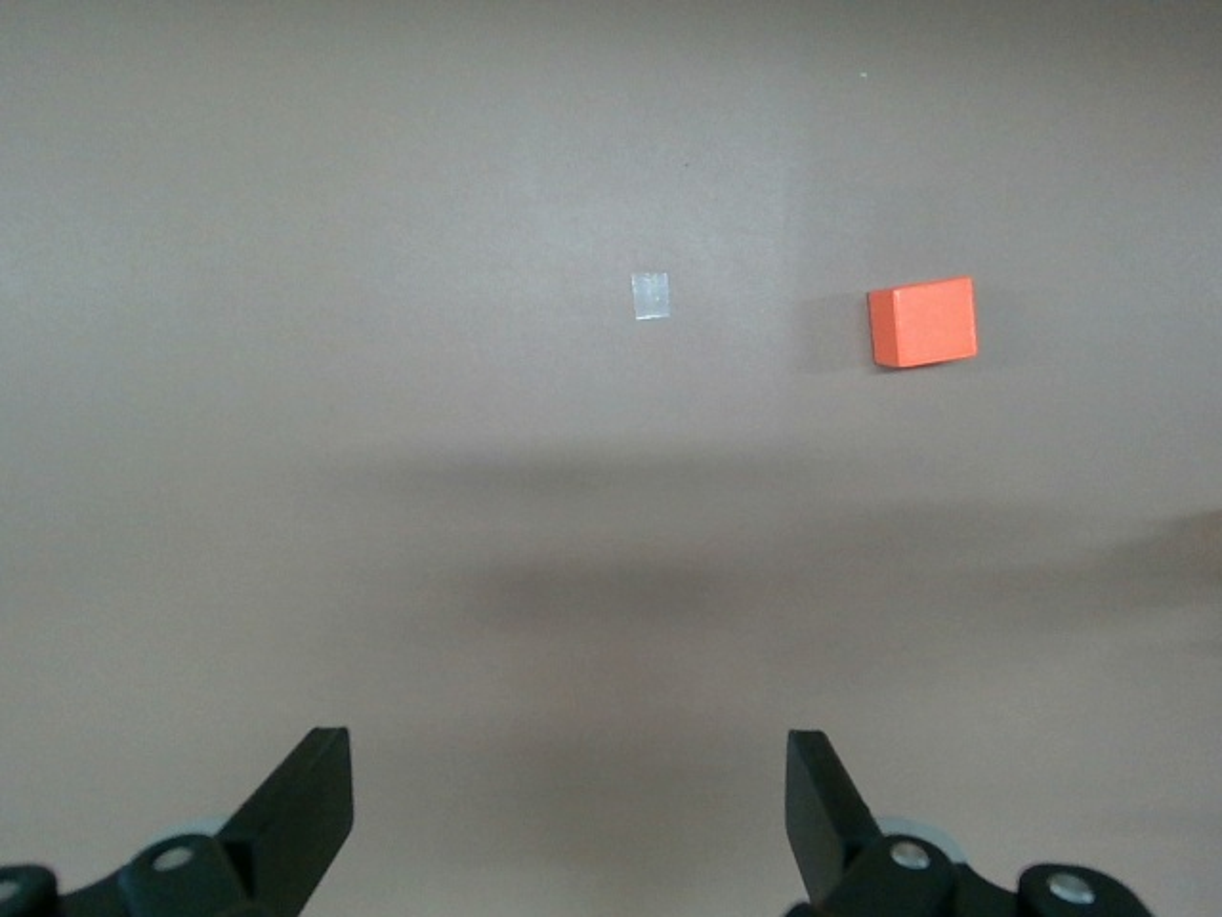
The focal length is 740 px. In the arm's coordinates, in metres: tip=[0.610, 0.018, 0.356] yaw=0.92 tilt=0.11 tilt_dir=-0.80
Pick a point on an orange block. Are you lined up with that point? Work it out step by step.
Orange block: pixel (923, 323)
Where the gripper would land: (610, 455)
Error right in the picture ~ 0.198 m
Error up in the picture ~ 0.088 m
Picture right, in the arm's axes = (cos(yaw), sin(yaw)) = (cos(0.92), sin(0.92)) = (0.606, 0.796)
Picture up, in the arm's axes = (-sin(yaw), cos(yaw)) = (-0.796, 0.606)
Move = error right * picture right + error up * picture up = 0.198 * (0.606, 0.796) + 0.088 * (-0.796, 0.606) = (0.050, 0.211) m
Goal = tip + move = (0.610, 0.018) + (0.050, 0.211) = (0.660, 0.229) m
Distance to move = sqrt(0.050**2 + 0.211**2) = 0.217 m
Lined up (within 0.02 m)? 0.217 >= 0.02, so no
